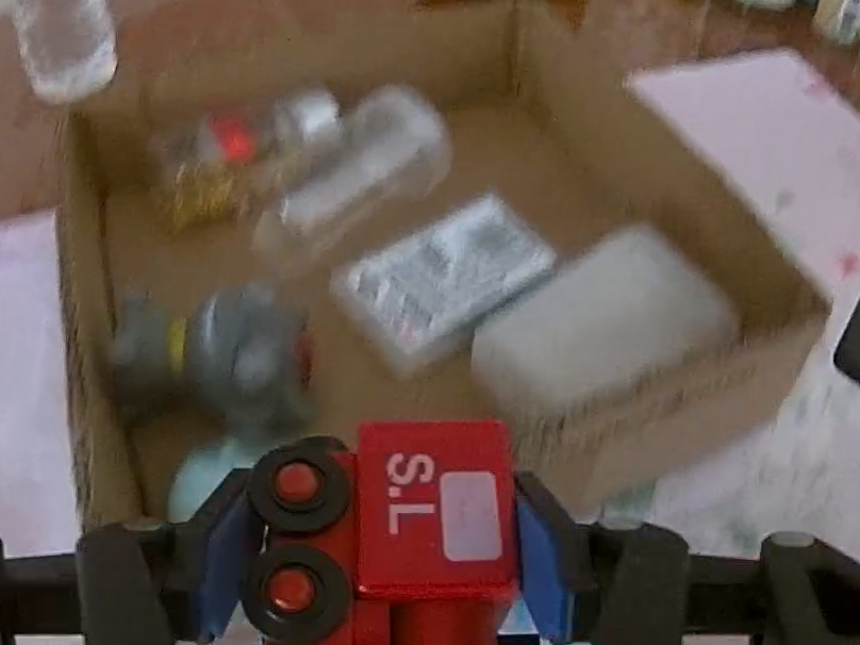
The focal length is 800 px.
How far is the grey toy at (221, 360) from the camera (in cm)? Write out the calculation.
True span ≈ 7.1 cm
Endpoints: (111, 362), (311, 359)
Apparent span = √((311 - 111)² + (362 - 359)²) = 200 px
Distance = focal length × true span / apparent span = 800 × 7.1 / 200 = 28.4 cm
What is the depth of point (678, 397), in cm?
23.5
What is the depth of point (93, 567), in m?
0.087
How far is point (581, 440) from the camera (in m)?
0.228
